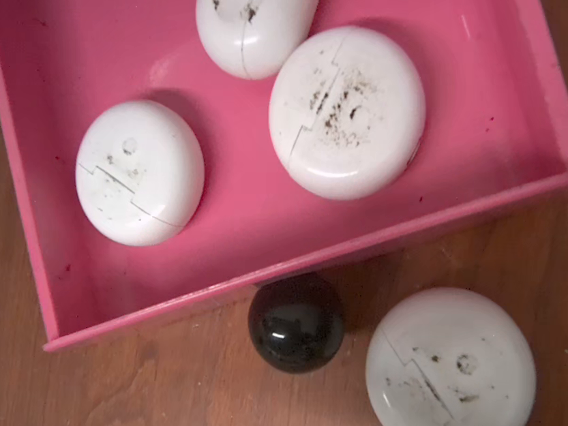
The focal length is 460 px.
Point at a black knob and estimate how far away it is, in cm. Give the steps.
Location: (295, 317)
Opposite edges: (251, 338), (341, 312)
Span in pixels = √((341 - 251)² + (338 - 312)²) = 94 px
Real span ≈ 2.8 cm
Distance = focal length · real span / span in pixels = 460 · 2.8 / 94 = 13.7 cm
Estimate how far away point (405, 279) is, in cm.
15.8
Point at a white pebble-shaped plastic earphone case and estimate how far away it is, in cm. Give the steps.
Location: (449, 359)
Opposite edges: (366, 376), (535, 376)
Span in pixels = 535 - 366 = 169 px
Real span ≈ 4.8 cm
Distance = focal length · real span / span in pixels = 460 · 4.8 / 169 = 13.1 cm
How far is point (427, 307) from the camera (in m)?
0.137
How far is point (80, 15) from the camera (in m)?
0.194
